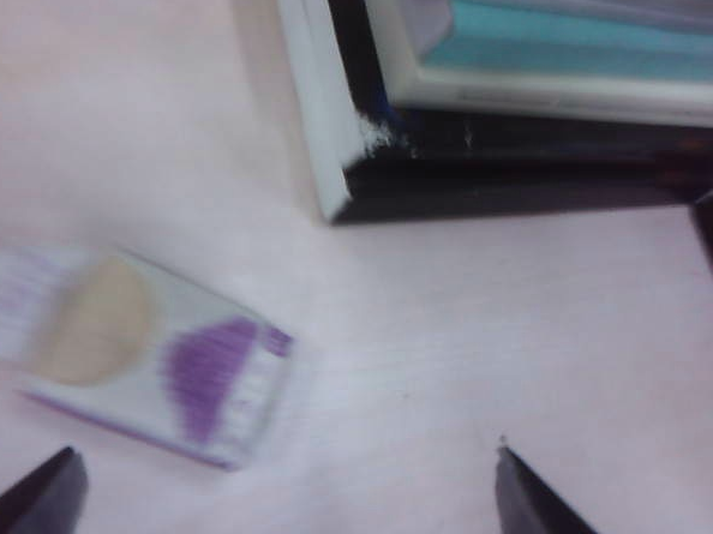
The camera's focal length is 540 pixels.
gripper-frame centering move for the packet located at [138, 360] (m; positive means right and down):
[-0.06, 0.04]
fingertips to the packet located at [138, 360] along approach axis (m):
0.08
